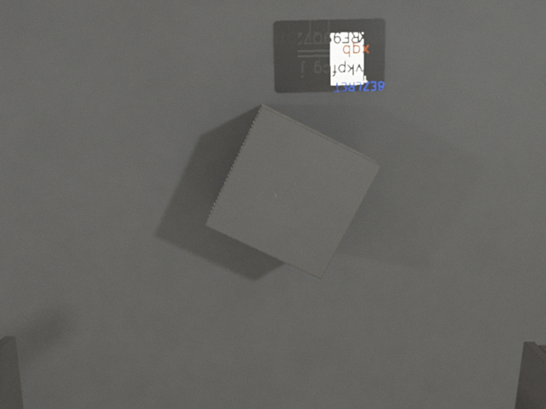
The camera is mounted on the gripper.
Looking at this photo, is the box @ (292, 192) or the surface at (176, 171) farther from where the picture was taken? surface at (176, 171)
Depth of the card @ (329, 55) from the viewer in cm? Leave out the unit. 41
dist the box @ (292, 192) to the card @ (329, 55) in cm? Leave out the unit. 13
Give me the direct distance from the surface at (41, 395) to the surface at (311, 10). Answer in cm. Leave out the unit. 40
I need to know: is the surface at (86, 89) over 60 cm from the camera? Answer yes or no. no
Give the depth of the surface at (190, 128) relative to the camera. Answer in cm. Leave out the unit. 42
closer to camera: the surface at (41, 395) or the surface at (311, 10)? surface at (311, 10)
